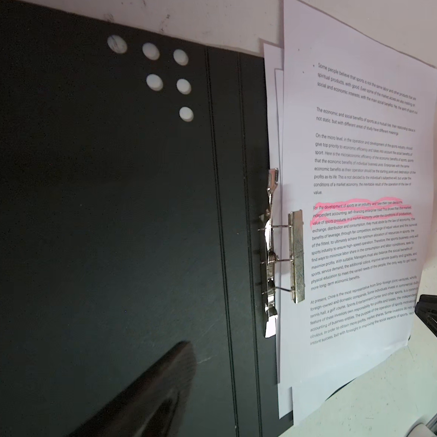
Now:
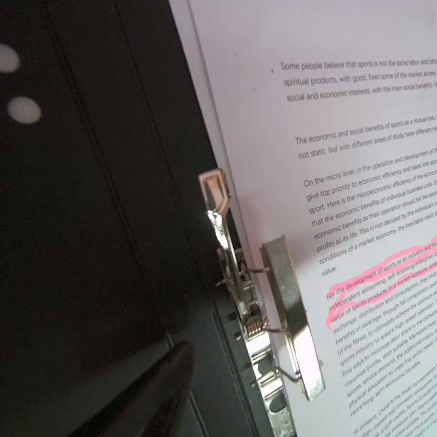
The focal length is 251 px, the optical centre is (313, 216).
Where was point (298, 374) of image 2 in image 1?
[292, 288]
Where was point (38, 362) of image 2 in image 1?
[159, 251]
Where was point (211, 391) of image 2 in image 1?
[237, 294]
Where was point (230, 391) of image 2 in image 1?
[247, 297]
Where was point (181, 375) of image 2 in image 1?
on the gripper
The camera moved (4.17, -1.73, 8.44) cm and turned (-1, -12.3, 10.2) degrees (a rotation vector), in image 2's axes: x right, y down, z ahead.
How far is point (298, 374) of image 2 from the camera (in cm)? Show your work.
In image 1: (292, 288)
Lens distortion: small, but non-square pixels can throw off triangulation
Estimated depth ≈ 11.1 cm
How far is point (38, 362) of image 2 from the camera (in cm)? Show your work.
In image 1: (159, 251)
Lens distortion: small, but non-square pixels can throw off triangulation
Estimated depth ≈ 8.9 cm
